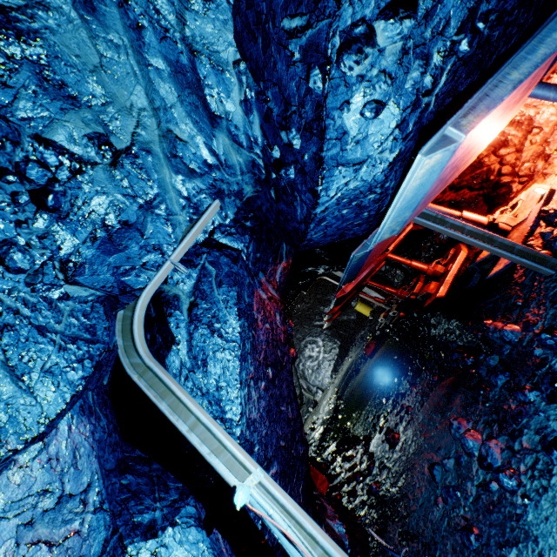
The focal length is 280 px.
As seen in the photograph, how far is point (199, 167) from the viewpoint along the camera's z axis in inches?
94.5

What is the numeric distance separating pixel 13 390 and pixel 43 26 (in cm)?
197

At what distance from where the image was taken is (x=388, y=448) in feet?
16.9

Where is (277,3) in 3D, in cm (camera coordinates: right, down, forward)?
(-1, -143, 144)

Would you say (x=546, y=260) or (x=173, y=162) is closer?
(x=173, y=162)

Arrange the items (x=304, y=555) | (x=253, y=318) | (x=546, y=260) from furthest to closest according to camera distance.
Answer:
(x=546, y=260), (x=253, y=318), (x=304, y=555)

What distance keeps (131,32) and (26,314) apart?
183 cm

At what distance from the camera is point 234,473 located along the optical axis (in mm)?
2076

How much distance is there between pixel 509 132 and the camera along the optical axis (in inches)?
221

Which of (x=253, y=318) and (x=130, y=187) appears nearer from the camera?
(x=130, y=187)

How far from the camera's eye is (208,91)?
196 centimetres

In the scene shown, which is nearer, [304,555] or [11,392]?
[11,392]

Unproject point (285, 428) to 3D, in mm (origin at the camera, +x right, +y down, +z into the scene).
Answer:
(78, 1792, 3324)

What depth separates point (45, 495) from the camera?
1.60 meters

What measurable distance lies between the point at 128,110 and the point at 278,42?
1134mm

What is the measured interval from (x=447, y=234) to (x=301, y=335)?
16199 millimetres

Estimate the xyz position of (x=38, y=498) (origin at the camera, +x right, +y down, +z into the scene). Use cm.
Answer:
(-135, 124, 157)

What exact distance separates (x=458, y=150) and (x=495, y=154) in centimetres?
538

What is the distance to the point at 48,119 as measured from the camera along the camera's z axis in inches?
65.1

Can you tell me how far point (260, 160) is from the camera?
8.29ft

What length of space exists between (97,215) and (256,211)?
6.01 ft

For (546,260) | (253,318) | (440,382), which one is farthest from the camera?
(440,382)

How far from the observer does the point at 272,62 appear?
1719 millimetres
